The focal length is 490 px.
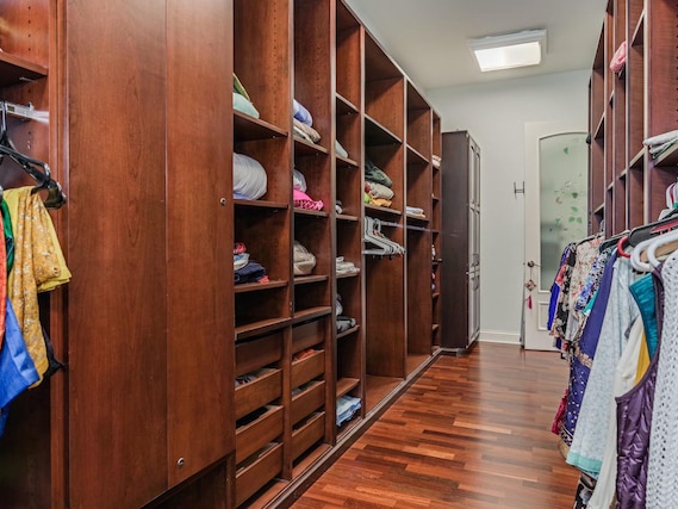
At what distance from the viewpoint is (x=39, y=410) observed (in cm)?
117

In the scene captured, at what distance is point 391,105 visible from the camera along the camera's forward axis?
147 inches

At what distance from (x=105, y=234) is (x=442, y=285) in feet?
13.6

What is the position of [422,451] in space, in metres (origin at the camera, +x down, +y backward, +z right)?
(1.09, -2.72, 0.46)

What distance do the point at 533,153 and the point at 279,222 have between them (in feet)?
13.2

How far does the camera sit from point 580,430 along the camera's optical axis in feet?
3.90

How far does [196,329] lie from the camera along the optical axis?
1.54m

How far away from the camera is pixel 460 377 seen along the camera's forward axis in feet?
13.7

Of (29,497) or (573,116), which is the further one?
(573,116)

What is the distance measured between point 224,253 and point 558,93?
491cm

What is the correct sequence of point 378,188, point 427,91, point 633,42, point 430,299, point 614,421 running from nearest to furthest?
1. point 614,421
2. point 633,42
3. point 378,188
4. point 430,299
5. point 427,91

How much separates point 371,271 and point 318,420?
5.35ft

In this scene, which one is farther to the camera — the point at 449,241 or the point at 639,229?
the point at 449,241

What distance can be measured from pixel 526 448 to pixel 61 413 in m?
2.43

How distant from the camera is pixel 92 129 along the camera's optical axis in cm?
121

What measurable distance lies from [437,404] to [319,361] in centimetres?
137

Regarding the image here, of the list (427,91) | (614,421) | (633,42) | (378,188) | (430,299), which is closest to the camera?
(614,421)

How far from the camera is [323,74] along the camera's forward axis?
8.25ft

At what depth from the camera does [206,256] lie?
1581 millimetres

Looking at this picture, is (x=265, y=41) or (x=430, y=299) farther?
(x=430, y=299)

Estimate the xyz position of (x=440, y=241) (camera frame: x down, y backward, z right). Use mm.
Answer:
(-134, -5020, 1036)

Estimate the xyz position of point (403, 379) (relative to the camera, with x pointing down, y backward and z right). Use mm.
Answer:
(963, -3782, 496)

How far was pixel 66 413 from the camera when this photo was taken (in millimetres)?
1157
